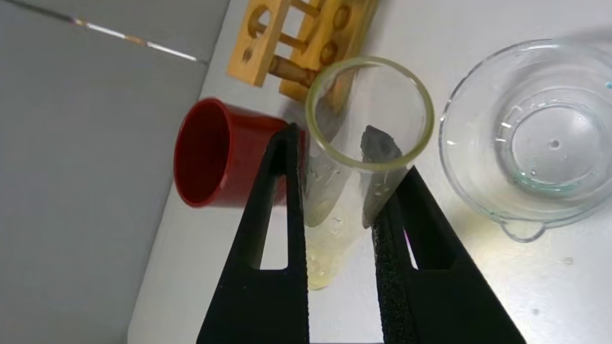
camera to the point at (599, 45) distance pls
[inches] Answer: 8.5 inches
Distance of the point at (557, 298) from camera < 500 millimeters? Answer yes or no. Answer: yes
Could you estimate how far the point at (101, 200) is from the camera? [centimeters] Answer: 48.1 centimeters
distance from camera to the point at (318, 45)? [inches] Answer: 13.6 inches
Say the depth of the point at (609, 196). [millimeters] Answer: 207 millimeters
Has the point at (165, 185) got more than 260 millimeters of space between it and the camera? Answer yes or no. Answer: yes
